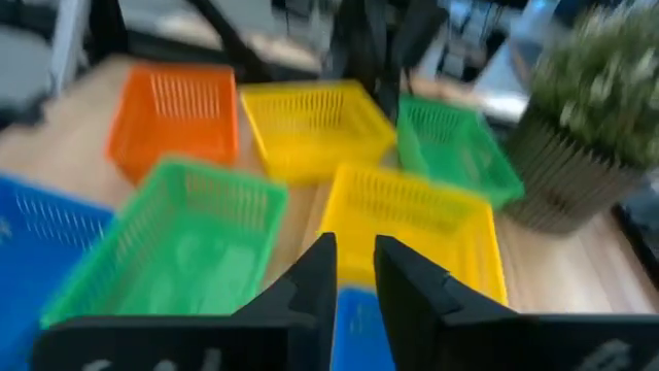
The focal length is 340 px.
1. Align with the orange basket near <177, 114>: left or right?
left
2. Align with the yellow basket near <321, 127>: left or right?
left
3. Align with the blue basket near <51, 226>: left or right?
left
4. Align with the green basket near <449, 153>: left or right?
right
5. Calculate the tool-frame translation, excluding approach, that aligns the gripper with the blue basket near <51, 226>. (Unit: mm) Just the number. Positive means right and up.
[-235, -69]
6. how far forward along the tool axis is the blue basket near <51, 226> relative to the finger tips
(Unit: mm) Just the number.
146
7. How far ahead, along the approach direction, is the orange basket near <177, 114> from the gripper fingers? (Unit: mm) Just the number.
322
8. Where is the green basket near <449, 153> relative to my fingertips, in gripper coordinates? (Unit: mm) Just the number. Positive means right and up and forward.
[156, -62, 357]
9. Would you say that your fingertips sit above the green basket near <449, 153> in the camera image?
no
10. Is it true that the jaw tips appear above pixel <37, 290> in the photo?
yes
